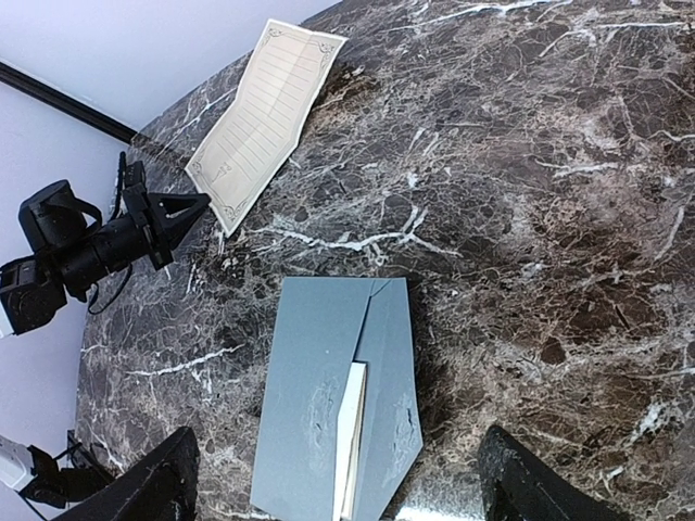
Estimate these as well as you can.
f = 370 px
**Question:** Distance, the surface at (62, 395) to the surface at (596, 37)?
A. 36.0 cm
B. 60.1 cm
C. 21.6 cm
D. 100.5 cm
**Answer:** D

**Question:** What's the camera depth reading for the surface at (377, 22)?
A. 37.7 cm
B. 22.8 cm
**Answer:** A

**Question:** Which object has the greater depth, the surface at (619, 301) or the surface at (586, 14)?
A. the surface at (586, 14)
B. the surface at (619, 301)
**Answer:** A

